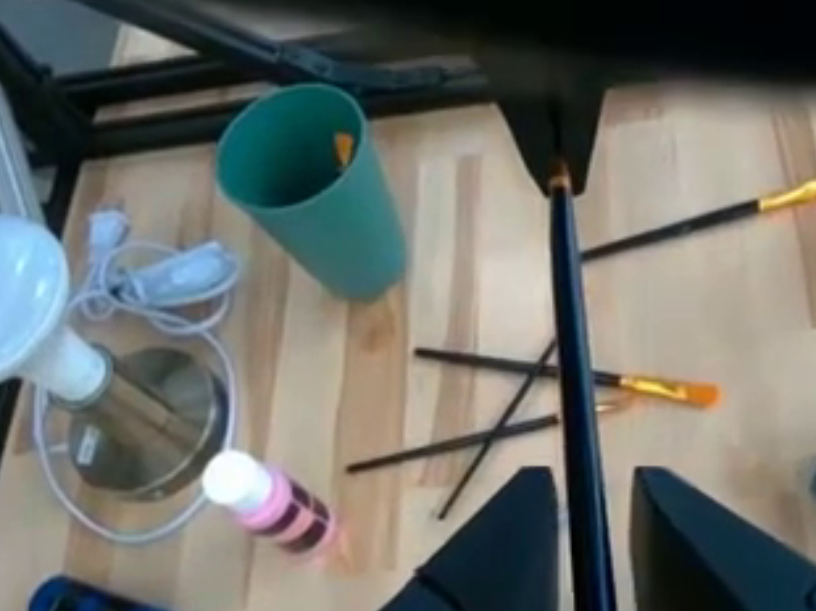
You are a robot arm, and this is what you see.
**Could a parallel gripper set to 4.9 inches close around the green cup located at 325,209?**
Yes

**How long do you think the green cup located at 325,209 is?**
around 5 inches

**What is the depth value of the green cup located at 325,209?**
Around 18 inches.

